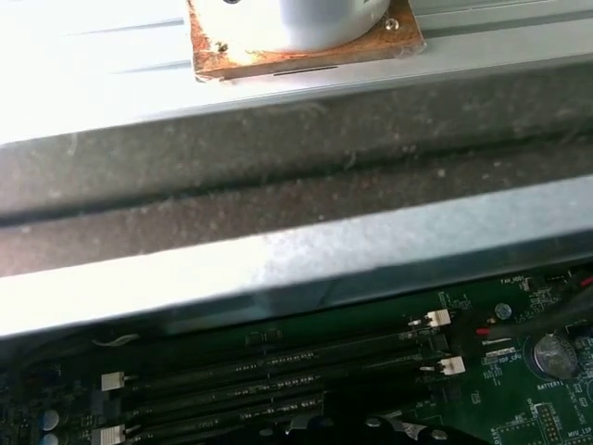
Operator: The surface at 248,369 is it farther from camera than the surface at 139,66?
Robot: no
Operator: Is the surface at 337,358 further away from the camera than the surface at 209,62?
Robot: no
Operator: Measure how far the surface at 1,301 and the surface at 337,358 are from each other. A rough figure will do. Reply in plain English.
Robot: Straight-line distance, the surface at 1,301 to the surface at 337,358: 16 cm.
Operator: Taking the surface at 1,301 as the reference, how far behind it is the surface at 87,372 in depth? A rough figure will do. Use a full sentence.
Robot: Relative to the surface at 1,301, the surface at 87,372 is further back by 14 cm.
